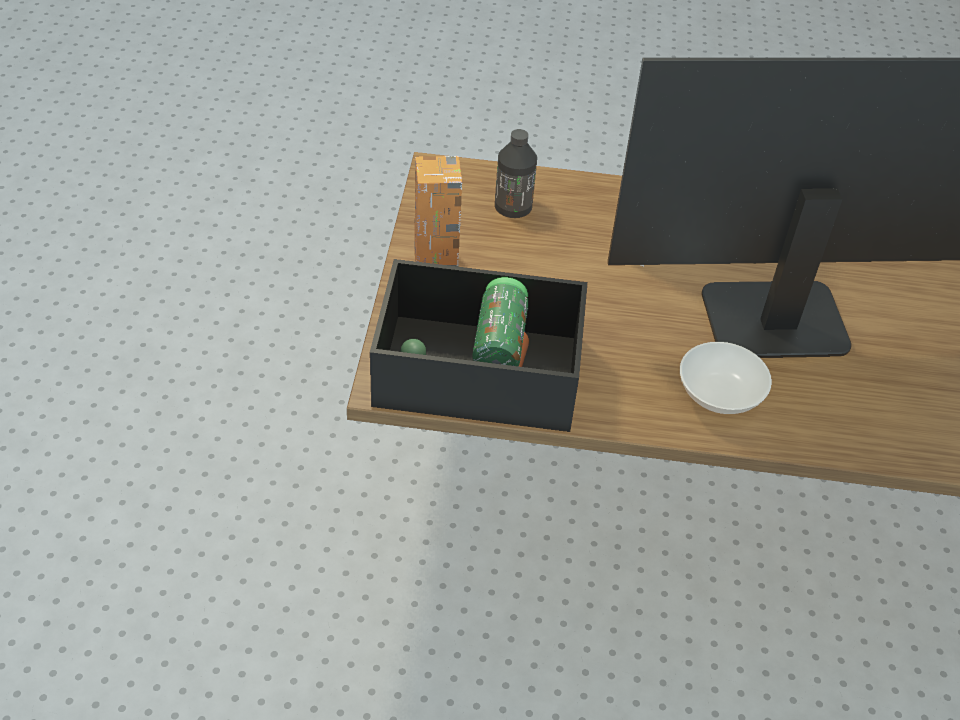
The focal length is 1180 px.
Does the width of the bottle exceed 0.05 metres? yes
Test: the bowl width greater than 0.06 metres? yes
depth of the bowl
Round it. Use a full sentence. From the viewpoint of this photo, the bowl is 1.8 metres away.
